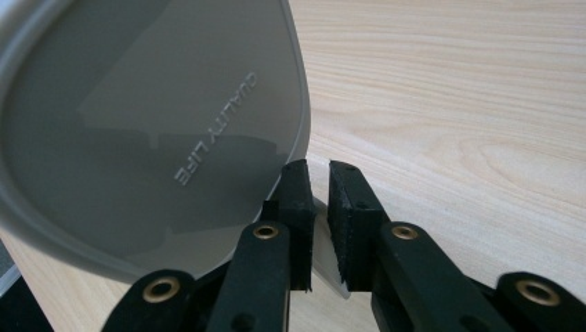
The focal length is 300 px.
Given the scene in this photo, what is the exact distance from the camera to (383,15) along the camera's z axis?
0.31 m

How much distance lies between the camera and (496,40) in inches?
9.66

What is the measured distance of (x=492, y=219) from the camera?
17.2 cm

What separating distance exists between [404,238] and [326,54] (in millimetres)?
268

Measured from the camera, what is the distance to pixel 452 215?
0.590ft

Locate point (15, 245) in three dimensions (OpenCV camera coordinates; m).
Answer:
(-0.266, 0.077, 0.287)

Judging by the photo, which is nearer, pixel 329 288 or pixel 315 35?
pixel 329 288

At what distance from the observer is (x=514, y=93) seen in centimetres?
21.3

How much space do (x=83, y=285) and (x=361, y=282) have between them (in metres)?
0.25

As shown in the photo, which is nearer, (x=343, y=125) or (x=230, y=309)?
(x=230, y=309)

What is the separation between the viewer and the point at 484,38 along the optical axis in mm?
251

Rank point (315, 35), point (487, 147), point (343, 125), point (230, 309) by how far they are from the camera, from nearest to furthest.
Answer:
point (230, 309), point (487, 147), point (343, 125), point (315, 35)

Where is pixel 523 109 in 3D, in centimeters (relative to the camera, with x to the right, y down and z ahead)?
(15.8, -3.8, 20.4)

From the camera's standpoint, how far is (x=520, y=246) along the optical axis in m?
0.16

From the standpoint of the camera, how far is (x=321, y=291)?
0.18 meters

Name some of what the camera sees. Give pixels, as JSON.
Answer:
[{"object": "lid", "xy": [140, 132]}]

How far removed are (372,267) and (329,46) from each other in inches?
10.93

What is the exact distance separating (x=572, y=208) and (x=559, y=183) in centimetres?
1.6
